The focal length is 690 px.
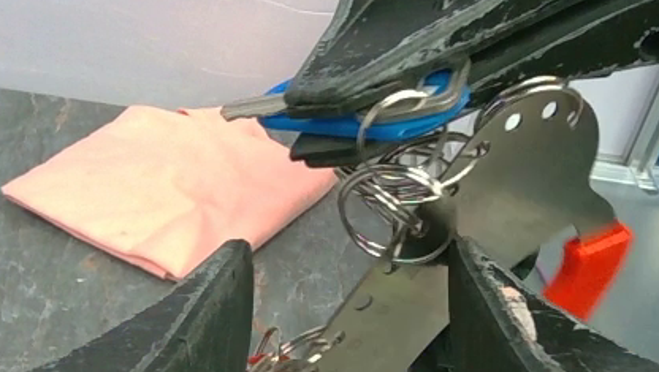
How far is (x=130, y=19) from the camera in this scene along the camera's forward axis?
792 mm

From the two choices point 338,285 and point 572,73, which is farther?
point 338,285

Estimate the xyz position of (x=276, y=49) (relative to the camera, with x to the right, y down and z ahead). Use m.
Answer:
(-0.061, -0.159, 0.798)

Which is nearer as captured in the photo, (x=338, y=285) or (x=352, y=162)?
(x=352, y=162)

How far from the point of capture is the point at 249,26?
784mm

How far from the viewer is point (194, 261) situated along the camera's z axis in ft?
1.941

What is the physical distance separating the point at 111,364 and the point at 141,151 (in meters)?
0.654

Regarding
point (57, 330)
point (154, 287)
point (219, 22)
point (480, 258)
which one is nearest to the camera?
point (480, 258)

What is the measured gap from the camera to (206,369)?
0.336 ft

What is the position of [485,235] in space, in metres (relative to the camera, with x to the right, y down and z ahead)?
(0.034, 0.011, 0.149)

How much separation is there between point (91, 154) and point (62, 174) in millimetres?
41

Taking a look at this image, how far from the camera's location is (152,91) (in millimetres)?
844

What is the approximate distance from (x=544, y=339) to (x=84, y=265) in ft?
1.862

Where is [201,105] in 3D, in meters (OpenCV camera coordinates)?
(-0.156, -0.100, 0.850)

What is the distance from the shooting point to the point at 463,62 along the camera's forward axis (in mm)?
131

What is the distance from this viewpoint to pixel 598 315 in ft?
2.025

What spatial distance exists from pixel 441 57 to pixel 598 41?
0.039 m

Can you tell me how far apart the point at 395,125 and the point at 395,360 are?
0.199ft

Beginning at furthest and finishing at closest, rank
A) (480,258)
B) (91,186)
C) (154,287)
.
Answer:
(91,186), (154,287), (480,258)

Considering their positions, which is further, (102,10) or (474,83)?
(102,10)

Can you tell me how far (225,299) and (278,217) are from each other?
1.741 feet

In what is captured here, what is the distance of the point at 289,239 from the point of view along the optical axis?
65.6cm

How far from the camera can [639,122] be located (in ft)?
2.638
